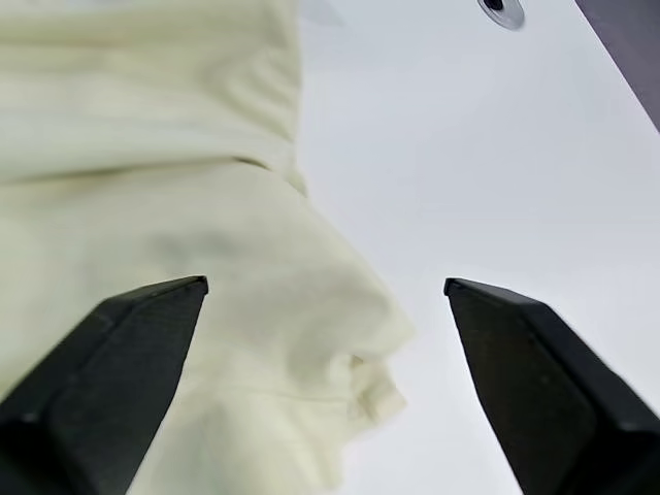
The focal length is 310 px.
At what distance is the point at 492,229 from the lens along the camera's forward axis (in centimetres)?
23.2

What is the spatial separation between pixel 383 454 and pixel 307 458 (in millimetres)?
40

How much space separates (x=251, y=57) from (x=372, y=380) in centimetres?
21.8

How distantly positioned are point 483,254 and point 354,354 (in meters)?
0.122

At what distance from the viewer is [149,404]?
71 mm

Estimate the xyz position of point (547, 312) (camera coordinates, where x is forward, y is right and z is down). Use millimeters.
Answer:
(67, 46, 10)

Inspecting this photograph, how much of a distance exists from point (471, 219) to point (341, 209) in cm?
10.3

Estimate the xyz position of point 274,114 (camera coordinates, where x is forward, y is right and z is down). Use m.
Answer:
(0.202, -0.035, -0.097)

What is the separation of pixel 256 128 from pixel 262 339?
13.1cm

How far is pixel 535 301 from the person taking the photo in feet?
0.229

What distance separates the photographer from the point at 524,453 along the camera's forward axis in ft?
0.213

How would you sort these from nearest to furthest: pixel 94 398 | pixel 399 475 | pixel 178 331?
pixel 94 398
pixel 178 331
pixel 399 475

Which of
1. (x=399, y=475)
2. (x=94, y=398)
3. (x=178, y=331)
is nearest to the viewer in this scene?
(x=94, y=398)

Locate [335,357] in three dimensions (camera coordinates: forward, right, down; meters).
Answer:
(0.169, 0.003, 0.050)

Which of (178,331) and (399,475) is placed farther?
(399,475)

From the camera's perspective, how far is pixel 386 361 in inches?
6.97

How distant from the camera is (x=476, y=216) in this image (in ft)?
0.759

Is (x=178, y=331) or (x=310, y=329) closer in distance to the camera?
(x=178, y=331)

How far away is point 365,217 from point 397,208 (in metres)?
0.027

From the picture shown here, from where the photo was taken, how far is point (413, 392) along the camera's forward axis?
0.583 feet

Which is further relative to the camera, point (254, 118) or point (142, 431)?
point (254, 118)

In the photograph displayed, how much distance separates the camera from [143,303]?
0.229 feet

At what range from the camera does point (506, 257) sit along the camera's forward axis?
0.748 feet
